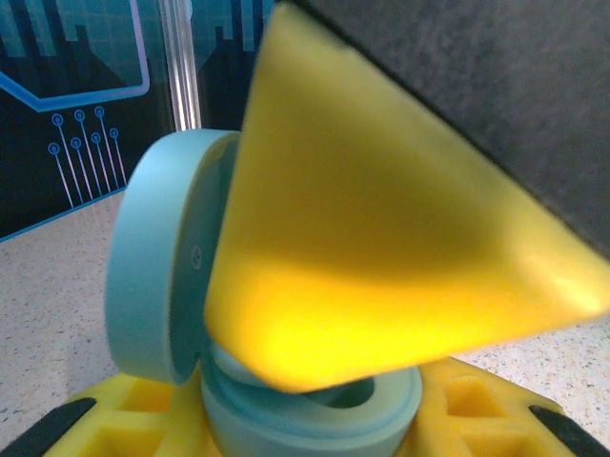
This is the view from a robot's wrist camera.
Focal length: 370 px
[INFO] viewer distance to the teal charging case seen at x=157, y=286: 5 cm
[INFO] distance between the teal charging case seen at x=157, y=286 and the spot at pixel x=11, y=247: 54 cm
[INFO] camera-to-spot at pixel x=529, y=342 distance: 32 cm
